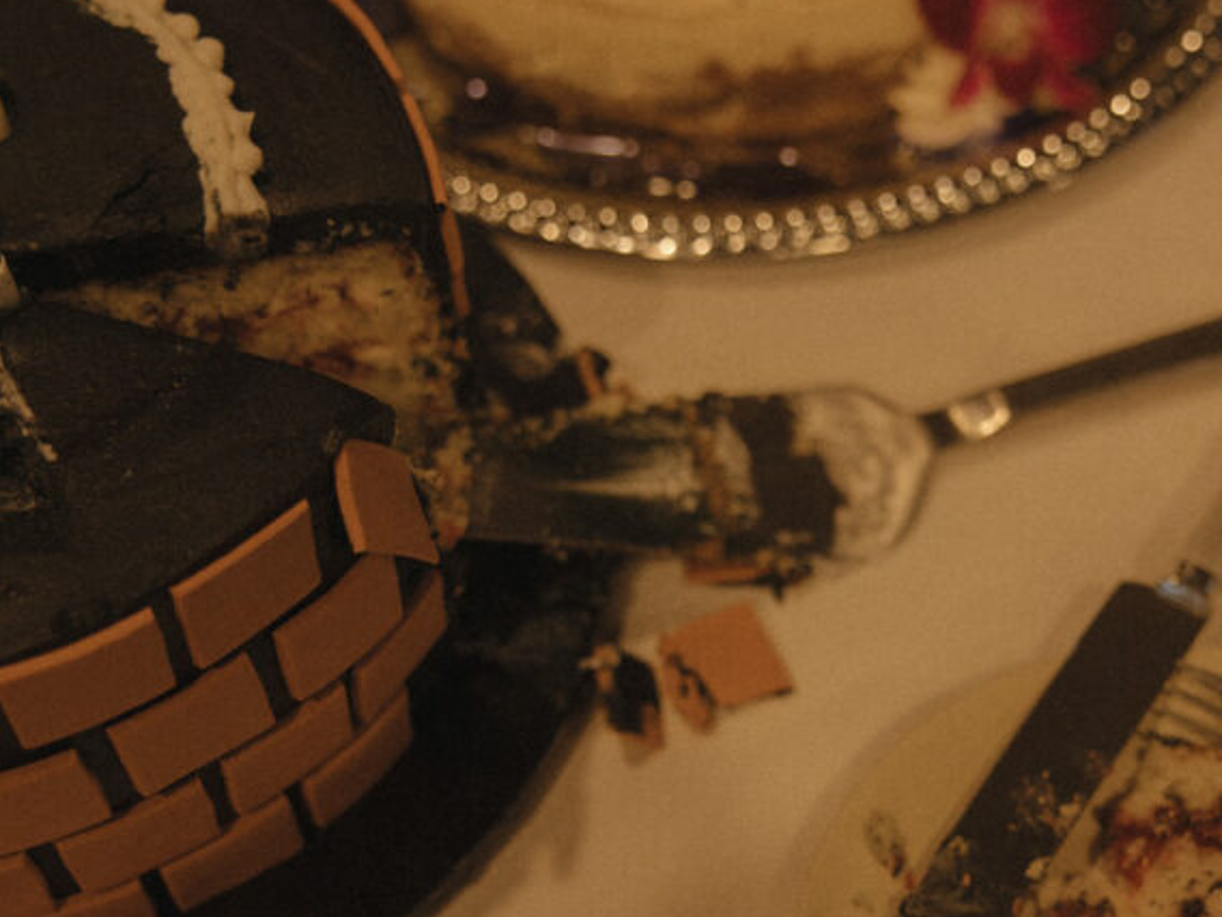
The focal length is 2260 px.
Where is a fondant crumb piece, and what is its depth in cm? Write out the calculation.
Location: (721, 664)
Opposite edges: (661, 685), (773, 644)
Apparent size = √((773 − 661)² + (685 − 644)²) = 119 px
Real size ≈ 3.2 cm
Depth = focal length × real size ÷ apparent size = 2260 × 3.2 ÷ 119 = 60.8 cm
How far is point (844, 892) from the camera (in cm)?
54.8
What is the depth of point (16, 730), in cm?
47.4
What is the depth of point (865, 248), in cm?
69.8
